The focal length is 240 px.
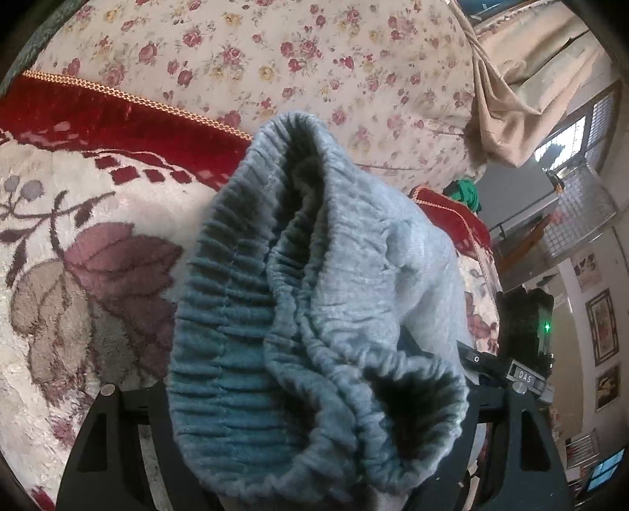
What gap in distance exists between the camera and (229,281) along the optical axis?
6.8 cm

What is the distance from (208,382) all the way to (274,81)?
350 millimetres

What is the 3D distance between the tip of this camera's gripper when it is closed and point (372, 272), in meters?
0.066

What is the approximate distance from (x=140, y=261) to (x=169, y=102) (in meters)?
0.220

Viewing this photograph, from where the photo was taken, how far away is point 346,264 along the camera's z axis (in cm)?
7.0

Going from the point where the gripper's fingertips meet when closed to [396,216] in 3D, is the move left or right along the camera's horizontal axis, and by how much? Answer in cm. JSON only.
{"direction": "right", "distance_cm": 3.2}

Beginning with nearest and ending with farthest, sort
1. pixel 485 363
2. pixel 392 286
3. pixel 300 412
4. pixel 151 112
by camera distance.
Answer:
1. pixel 300 412
2. pixel 392 286
3. pixel 485 363
4. pixel 151 112

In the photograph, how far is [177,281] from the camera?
154 mm

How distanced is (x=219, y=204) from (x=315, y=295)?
38 millimetres

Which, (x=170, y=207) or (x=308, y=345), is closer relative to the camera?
(x=308, y=345)

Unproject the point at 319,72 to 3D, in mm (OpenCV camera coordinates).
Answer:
(11, -295, 285)

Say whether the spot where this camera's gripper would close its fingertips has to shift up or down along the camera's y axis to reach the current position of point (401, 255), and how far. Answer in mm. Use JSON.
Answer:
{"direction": "up", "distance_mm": 38}

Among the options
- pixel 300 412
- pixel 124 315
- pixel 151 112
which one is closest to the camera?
pixel 300 412

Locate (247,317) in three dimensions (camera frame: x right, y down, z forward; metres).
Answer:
(-0.019, 0.016, 0.069)

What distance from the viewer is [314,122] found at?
0.067m

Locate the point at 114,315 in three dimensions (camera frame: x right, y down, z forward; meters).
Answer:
(-0.123, 0.032, 0.111)

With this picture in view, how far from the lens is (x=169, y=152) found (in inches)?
8.84

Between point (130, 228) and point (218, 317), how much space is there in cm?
14.5

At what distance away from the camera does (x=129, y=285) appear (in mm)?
127

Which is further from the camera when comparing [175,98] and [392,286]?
[175,98]

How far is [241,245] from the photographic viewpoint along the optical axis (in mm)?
69

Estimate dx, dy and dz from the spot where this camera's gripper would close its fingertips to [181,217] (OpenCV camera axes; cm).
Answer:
(-11.5, -7.6, 5.6)

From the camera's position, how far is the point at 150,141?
0.703 feet

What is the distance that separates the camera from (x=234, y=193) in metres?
0.065

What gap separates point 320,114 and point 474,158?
579 millimetres

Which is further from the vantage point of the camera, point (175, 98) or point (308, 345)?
point (175, 98)

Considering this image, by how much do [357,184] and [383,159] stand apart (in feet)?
1.386
